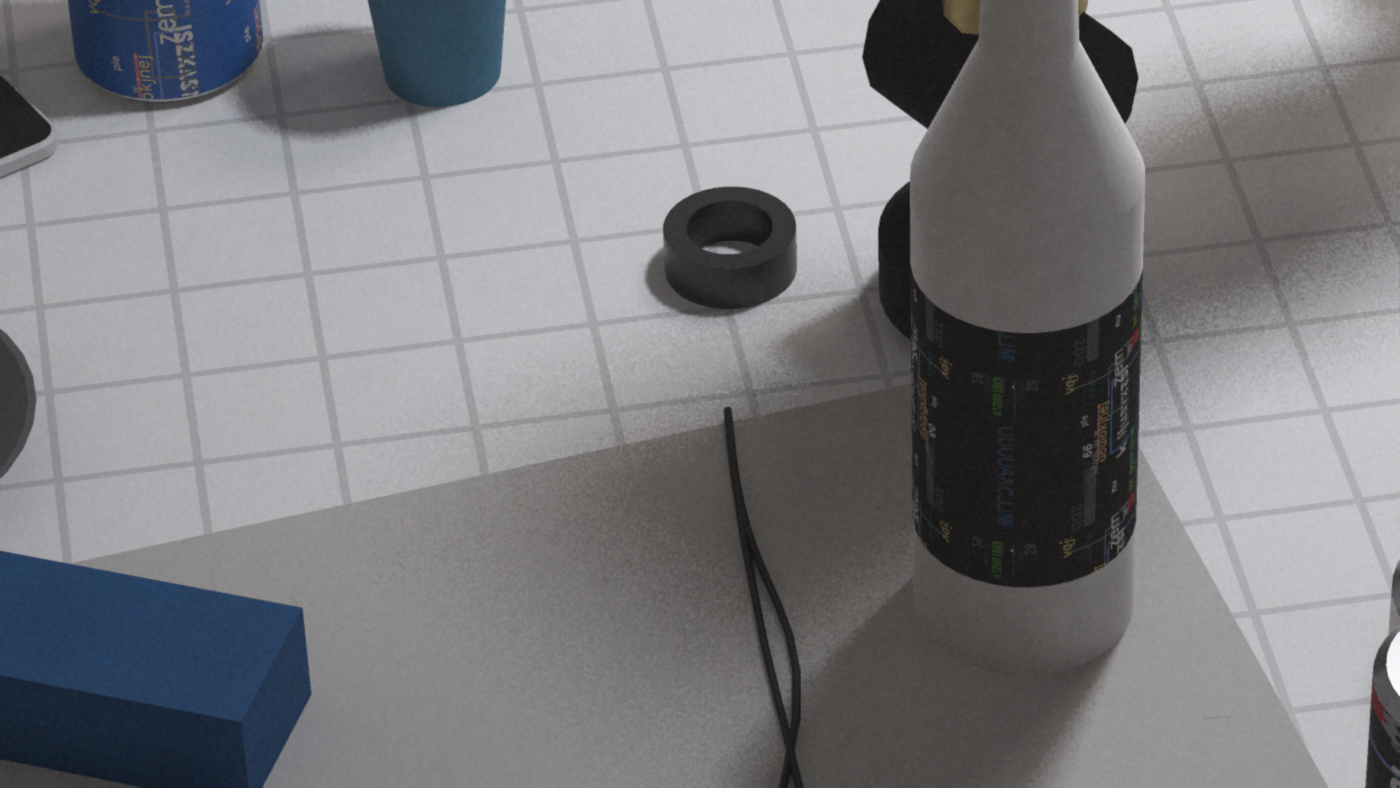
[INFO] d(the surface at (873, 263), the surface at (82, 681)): 0.4 meters
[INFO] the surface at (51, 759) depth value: 1.8 meters
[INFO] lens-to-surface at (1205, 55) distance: 2.1 meters
